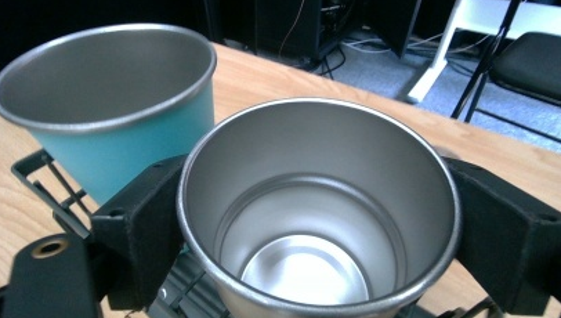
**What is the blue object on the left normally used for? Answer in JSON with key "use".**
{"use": "holding drinks"}

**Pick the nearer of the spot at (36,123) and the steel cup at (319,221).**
spot at (36,123)

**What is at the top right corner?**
A black chair

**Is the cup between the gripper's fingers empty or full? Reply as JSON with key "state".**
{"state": "empty"}

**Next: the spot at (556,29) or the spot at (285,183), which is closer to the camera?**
spot at (285,183)

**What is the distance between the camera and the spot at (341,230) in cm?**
13.3

